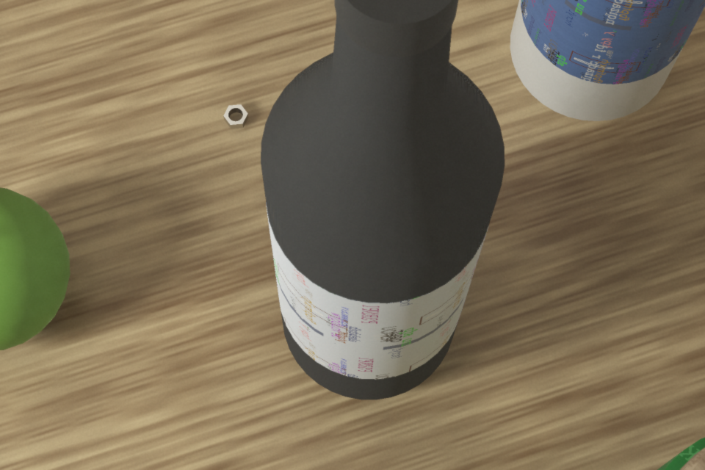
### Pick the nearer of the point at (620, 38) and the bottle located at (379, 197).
the bottle located at (379, 197)

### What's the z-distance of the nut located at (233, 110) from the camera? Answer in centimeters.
roughly 63.3 cm

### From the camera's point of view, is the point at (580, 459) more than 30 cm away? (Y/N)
Y

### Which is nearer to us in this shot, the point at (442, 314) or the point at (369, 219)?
the point at (369, 219)

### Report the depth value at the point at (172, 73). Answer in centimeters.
roughly 64.2 cm

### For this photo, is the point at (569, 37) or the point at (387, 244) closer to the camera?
the point at (387, 244)

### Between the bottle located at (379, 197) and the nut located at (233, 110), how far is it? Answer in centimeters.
roughly 25.2 cm

